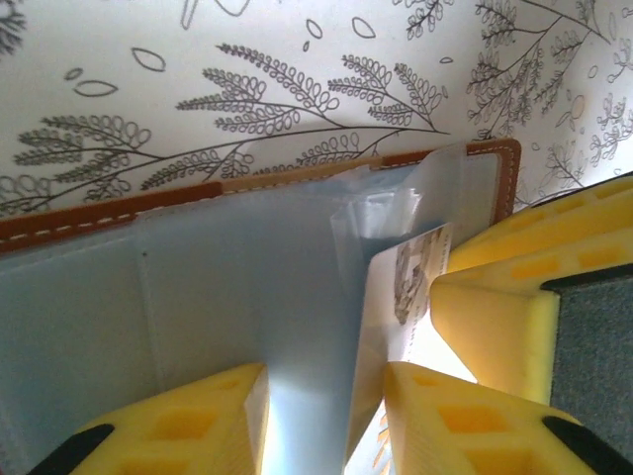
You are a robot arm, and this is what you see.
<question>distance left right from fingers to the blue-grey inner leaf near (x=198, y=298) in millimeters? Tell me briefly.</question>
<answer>Close to 26 mm to the left.</answer>
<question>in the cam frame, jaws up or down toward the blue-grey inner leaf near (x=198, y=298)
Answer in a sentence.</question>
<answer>I'd say up.</answer>
